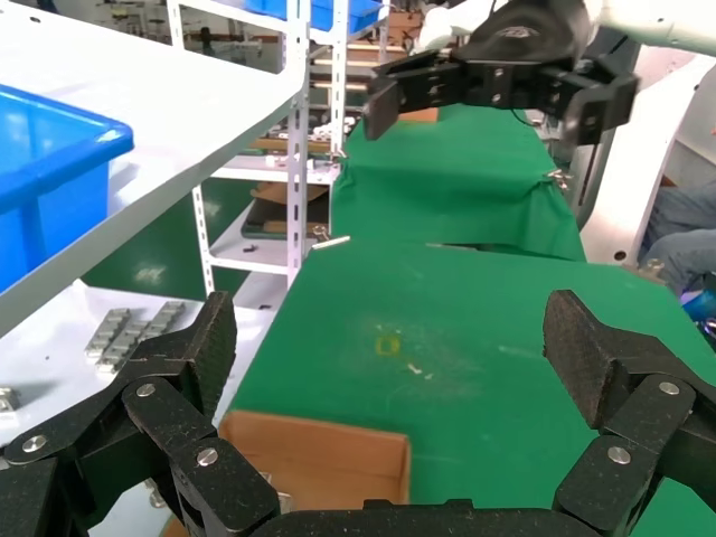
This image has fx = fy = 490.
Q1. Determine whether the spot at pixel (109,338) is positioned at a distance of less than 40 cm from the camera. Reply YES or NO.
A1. NO

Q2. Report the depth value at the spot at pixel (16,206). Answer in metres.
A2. 0.224 m

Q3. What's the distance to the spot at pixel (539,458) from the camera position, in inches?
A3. 19.5 in

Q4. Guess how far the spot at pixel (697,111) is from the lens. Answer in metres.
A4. 3.056 m

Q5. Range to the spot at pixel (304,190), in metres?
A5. 0.763 m

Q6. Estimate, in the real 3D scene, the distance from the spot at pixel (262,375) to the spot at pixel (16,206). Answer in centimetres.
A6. 39.2 cm

